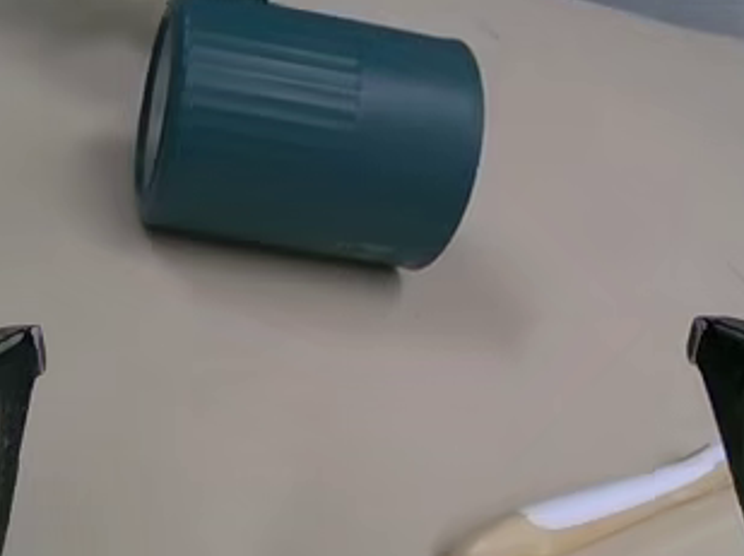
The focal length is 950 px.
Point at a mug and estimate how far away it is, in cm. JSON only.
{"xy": [309, 128], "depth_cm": 28.3}
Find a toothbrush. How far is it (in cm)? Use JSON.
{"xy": [586, 513], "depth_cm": 24.7}
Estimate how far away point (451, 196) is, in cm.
29.7
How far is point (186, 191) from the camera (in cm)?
28.3
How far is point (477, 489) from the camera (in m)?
0.257
